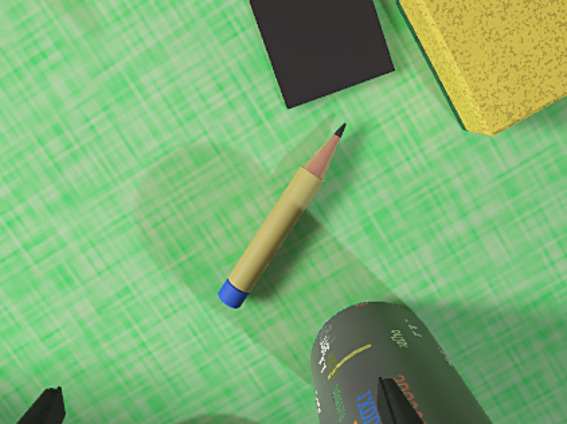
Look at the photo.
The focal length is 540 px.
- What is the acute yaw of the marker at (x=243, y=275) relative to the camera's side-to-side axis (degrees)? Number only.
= 57
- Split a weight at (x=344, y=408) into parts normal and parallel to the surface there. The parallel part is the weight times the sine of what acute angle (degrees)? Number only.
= 90
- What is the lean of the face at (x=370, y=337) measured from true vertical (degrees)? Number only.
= 0
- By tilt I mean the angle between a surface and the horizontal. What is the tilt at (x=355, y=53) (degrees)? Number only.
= 0
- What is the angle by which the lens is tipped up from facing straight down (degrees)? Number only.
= 13
